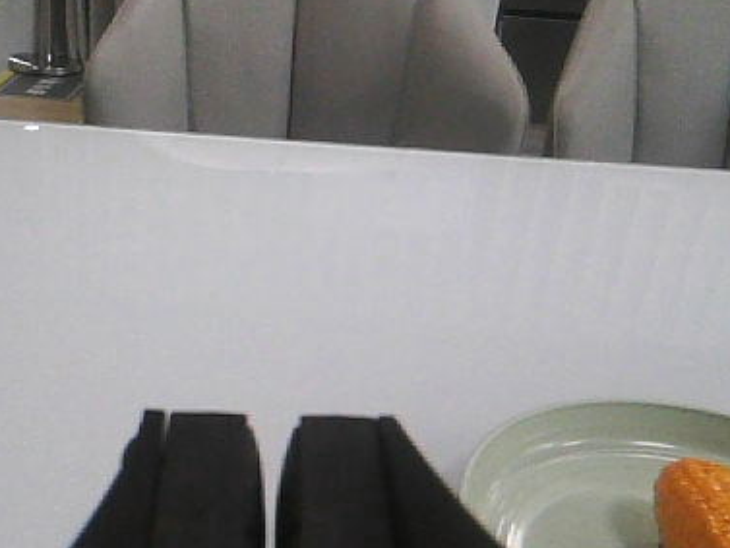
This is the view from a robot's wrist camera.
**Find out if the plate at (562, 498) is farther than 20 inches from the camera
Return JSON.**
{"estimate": false}

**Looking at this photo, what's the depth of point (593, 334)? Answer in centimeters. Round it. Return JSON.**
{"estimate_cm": 58}

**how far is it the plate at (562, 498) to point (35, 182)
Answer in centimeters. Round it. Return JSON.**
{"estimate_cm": 47}

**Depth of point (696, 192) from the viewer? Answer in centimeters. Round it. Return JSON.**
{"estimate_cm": 84}

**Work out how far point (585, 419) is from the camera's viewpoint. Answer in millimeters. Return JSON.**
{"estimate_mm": 443}

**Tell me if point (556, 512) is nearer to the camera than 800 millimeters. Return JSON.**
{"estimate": true}

